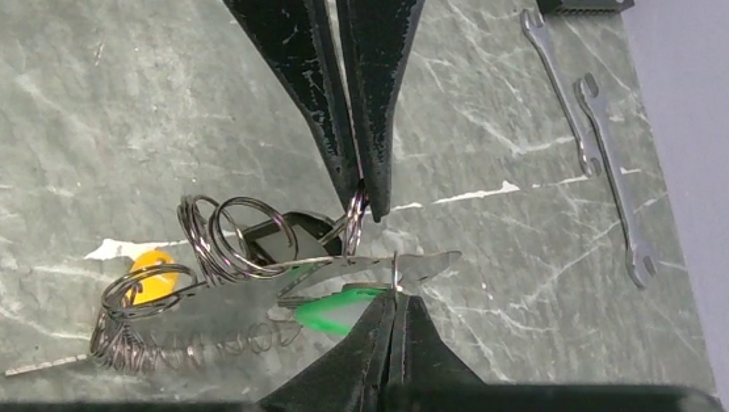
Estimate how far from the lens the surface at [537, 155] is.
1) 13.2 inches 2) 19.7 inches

2

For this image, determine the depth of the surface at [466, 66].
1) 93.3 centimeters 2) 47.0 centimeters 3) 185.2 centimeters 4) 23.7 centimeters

2

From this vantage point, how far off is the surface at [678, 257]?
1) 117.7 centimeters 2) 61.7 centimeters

2

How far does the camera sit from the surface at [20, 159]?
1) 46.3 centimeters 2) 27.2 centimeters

2

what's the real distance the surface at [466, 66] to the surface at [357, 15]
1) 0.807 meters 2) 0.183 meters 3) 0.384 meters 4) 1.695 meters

3

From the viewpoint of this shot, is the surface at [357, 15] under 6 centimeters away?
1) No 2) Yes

1

